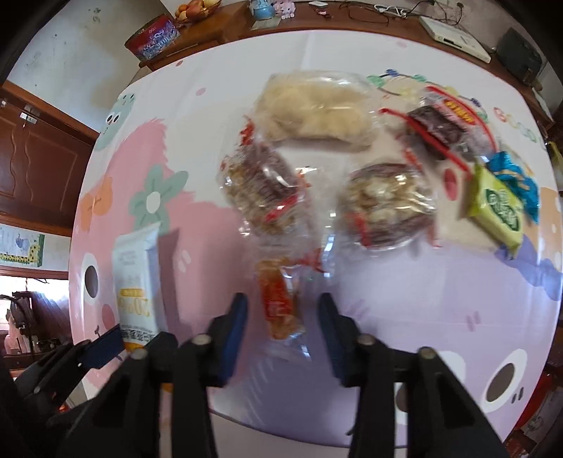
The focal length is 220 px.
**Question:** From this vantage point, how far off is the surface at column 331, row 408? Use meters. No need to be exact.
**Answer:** 0.12 m

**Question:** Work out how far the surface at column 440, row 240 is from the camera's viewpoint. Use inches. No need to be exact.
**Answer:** 5 in

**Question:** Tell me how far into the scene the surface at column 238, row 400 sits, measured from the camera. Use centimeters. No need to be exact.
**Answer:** 13 cm

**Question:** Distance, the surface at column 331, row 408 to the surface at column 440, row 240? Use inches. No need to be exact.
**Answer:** 5 in

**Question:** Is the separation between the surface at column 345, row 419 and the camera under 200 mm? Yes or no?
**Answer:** yes

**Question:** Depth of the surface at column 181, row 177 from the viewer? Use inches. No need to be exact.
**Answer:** 7 in

